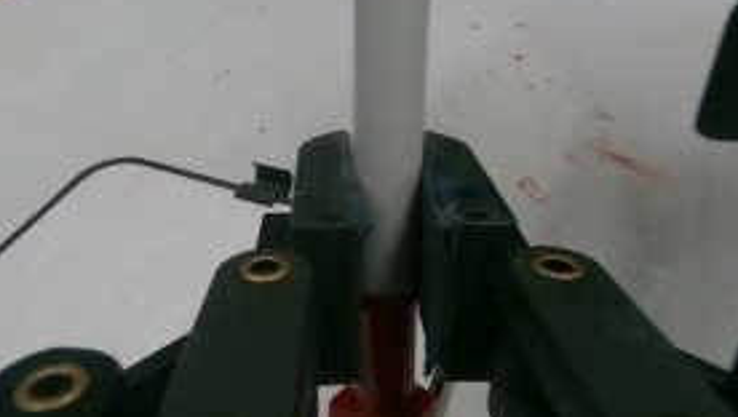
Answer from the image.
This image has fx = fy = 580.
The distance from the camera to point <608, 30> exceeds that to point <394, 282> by 8.9 inches.
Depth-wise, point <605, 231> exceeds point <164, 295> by 1.2 inches.
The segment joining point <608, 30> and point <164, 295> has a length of 10.8 inches.
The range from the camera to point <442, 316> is 3.4 inches.
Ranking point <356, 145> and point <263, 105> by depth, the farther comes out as point <263, 105>.
